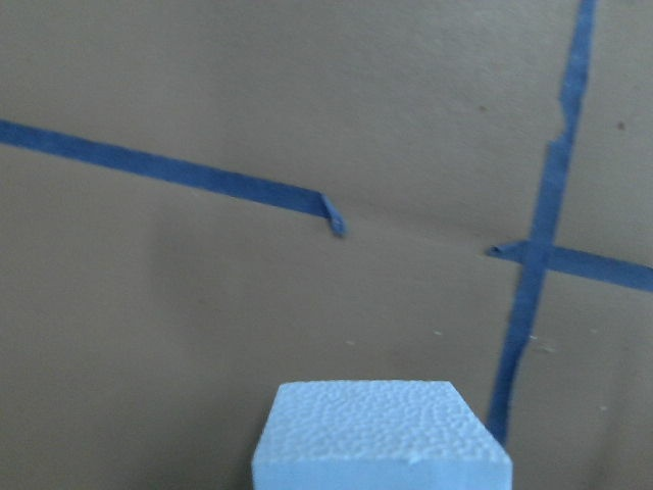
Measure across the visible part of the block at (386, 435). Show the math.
True size ≈ 5.5 cm
Opposite edges: (261, 435), (491, 435)
Size in pixels = 491 − 261 = 230 px
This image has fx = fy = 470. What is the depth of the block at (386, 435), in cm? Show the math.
Distance = focal length × true size ÷ size in pixels = 470 × 5.5 ÷ 230 = 11.2 cm
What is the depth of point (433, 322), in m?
0.191
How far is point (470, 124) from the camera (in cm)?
18.9
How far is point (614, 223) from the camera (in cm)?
18.7
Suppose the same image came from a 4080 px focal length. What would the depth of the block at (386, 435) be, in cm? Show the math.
Distance = focal length × true size ÷ size in pixels = 4080 × 5.5 ÷ 230 = 97.6 cm
